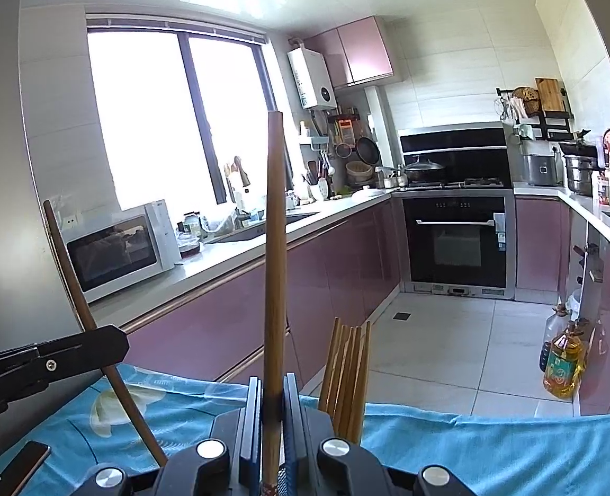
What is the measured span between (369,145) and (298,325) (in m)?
1.98

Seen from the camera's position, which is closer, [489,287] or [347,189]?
[489,287]

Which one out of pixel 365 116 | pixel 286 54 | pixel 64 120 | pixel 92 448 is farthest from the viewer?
pixel 365 116

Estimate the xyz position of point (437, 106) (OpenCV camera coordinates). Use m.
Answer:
(1.127, -1.230, 2.411)

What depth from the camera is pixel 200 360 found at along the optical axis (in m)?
0.95

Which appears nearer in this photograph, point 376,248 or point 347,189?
point 376,248

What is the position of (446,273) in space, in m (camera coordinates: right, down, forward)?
(1.059, 0.151, 2.265)

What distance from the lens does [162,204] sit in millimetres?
1087

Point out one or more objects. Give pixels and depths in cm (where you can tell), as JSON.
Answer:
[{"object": "blue floral cloth", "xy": [505, 470], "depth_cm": 23.6}, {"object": "light wooden chopstick", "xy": [275, 258]}]

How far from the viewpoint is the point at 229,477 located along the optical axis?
6.3cm

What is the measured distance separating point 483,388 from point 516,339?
0.50 m

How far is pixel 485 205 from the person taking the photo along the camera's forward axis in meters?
1.95

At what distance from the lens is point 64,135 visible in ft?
3.45

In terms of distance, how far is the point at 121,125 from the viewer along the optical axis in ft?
4.57

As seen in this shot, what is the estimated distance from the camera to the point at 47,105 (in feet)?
3.17

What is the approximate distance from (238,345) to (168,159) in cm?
113.6

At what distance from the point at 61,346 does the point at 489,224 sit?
2.31 metres

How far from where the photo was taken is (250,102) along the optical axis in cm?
224.8
